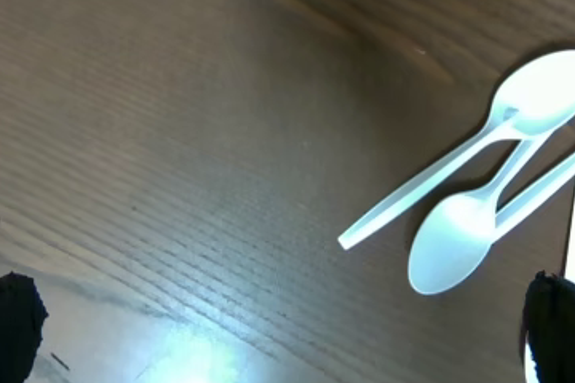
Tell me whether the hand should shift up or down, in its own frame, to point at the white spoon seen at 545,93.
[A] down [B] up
A
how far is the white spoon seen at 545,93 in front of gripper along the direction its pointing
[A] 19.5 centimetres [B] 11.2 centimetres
A
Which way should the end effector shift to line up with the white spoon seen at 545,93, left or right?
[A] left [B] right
B
